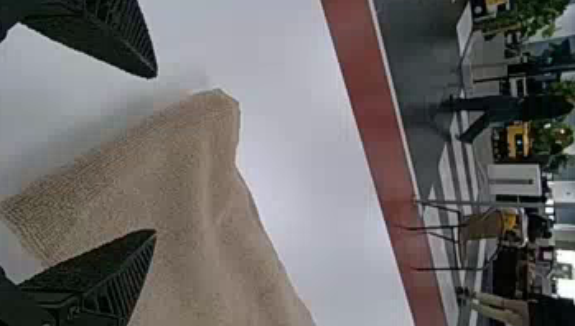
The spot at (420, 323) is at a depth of 363.2 cm.
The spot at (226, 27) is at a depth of 36.4 cm.
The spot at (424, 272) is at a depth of 377.1 cm.
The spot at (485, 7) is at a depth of 726.7 cm.
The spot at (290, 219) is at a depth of 45.1 cm.
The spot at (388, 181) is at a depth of 302.7 cm.
